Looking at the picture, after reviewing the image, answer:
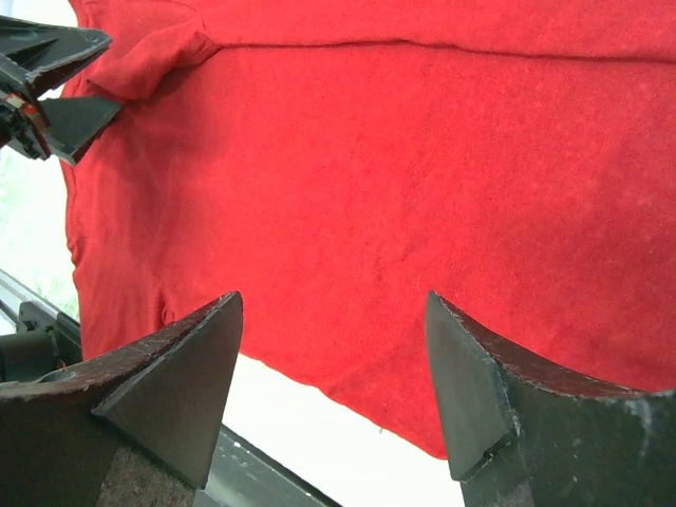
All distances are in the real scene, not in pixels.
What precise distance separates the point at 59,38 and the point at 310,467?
1.256ft

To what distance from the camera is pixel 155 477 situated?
83mm

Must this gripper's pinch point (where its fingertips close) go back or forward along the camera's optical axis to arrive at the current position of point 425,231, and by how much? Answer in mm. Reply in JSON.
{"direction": "forward", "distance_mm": 116}

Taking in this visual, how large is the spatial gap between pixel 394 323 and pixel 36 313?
507 mm

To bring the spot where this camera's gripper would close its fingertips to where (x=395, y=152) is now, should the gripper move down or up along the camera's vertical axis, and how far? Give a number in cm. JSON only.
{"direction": "up", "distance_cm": 8.4}

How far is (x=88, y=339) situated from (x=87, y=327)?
1.4cm

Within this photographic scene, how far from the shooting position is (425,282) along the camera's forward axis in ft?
0.87

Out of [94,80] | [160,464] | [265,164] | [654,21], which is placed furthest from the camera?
[94,80]

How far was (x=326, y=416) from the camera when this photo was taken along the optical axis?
309mm

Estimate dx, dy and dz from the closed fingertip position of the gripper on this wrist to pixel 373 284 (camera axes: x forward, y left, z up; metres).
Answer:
(0.135, -0.024, -0.004)

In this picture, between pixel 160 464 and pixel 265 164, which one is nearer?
pixel 160 464

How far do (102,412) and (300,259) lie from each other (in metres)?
0.25

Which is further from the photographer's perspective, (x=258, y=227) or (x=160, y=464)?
(x=258, y=227)

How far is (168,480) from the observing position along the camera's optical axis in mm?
89

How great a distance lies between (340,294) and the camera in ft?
0.98

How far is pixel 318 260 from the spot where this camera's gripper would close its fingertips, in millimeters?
160

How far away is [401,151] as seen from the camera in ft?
0.89

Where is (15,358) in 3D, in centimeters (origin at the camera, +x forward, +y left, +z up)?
(45.7, 36.8, -11.9)

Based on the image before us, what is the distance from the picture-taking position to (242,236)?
34.8cm

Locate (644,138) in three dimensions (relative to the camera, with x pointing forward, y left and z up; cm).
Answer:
(20.5, -14.9, 5.6)

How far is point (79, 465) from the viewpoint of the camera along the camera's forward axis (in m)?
0.06

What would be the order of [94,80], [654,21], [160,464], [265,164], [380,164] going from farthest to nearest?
[94,80], [265,164], [380,164], [654,21], [160,464]

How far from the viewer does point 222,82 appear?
0.36 m

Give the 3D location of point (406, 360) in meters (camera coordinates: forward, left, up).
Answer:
(0.272, -0.039, -0.072)

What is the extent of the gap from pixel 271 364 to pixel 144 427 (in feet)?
0.85

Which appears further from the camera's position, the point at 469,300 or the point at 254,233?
the point at 254,233

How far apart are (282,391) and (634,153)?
0.928ft
